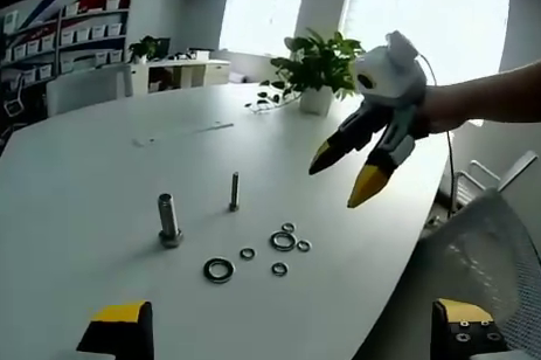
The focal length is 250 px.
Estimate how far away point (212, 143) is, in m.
0.566
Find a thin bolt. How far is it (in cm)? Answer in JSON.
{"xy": [236, 175], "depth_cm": 34.0}
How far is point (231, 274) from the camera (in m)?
0.269
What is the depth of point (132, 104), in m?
0.805
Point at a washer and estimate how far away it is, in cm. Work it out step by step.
Position in the image: (217, 262)
Opposite edges: (203, 270), (234, 270)
Size in the image = 234 - 203 = 31 px
Real size ~ 3.6 cm
Distance from the camera = focal length * real size / size in the image = 250 * 3.6 / 31 = 29.0 cm
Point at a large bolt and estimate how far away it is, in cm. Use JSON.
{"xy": [171, 236], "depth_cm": 28.1}
